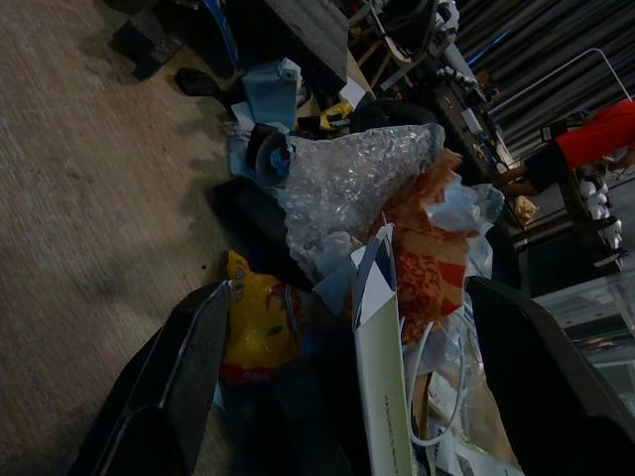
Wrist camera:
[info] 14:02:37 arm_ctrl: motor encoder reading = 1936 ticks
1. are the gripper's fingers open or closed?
wide open
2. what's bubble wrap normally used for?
it's used to cushion fragile things so they don't break when packed or shipped.
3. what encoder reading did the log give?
the log gave a motor encoder reading of 1936 ticks.
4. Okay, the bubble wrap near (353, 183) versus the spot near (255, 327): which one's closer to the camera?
The spot near (255, 327)
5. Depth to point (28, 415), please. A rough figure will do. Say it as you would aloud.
Thirteen centimetres
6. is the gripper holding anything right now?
nothing, as far as i can see
